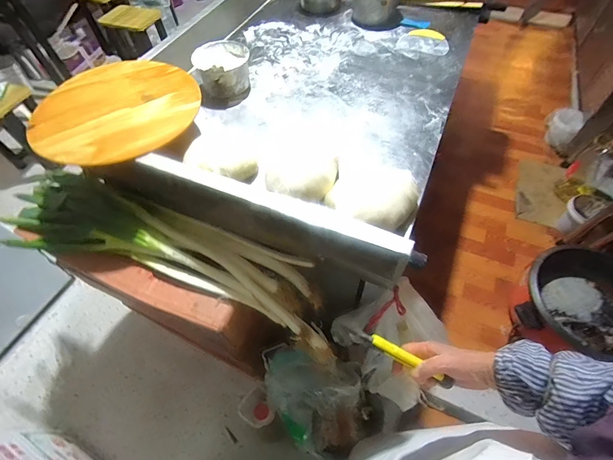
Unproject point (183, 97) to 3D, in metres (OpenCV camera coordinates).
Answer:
(-0.285, -0.305, 0.727)

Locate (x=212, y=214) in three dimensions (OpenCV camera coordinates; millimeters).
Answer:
(-205, -33, 689)

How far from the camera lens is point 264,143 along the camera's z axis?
0.83 m

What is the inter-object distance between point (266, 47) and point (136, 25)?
1.40 metres

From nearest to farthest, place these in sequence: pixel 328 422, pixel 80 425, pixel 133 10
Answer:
pixel 328 422, pixel 80 425, pixel 133 10

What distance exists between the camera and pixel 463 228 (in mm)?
1493

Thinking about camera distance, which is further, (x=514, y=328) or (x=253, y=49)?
(x=514, y=328)

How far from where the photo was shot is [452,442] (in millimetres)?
543

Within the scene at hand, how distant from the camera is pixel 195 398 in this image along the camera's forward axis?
1.17 meters

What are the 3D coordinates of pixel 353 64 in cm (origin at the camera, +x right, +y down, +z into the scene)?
(14.3, -50.1, 95.3)

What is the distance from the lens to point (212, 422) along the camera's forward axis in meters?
1.13

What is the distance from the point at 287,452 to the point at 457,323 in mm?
831

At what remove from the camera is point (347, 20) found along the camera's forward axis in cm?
109.8

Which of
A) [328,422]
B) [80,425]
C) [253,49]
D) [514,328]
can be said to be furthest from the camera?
[514,328]

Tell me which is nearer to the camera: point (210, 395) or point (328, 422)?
point (328, 422)

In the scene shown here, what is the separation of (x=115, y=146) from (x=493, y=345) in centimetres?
145.4

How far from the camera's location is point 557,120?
6.073 ft

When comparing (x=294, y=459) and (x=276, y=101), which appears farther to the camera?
(x=294, y=459)

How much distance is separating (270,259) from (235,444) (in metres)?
0.80

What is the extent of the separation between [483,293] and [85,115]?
5.054ft

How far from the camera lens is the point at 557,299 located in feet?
4.36

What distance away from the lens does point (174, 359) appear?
4.057 ft

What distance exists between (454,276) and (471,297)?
11.1 centimetres
